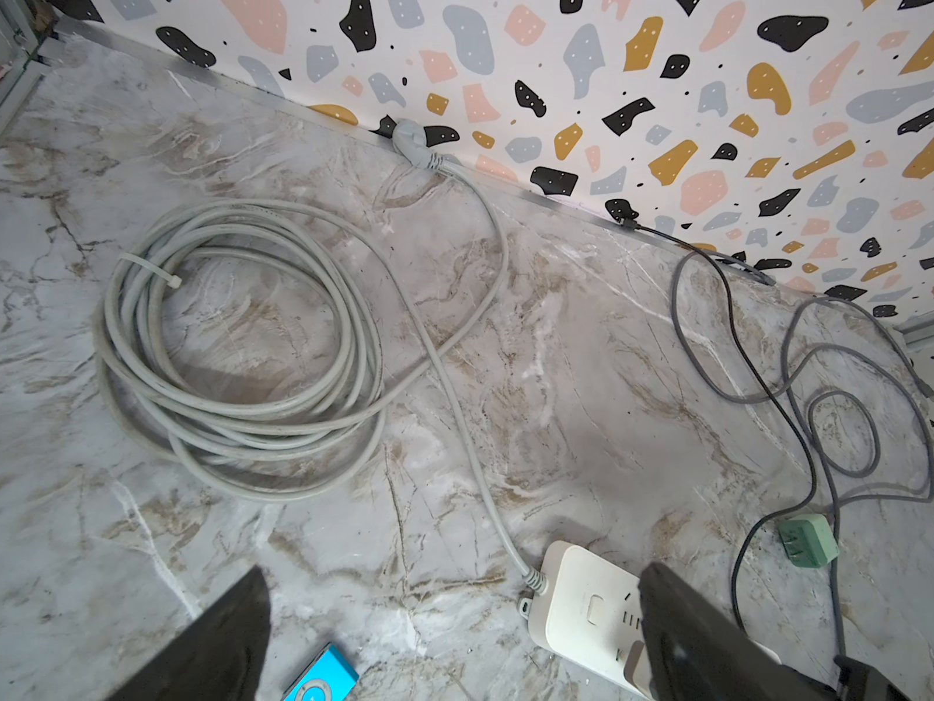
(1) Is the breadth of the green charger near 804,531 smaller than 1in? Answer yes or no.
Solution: no
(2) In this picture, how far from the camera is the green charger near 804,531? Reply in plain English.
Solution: The green charger near 804,531 lies at roughly 0.397m from the camera.
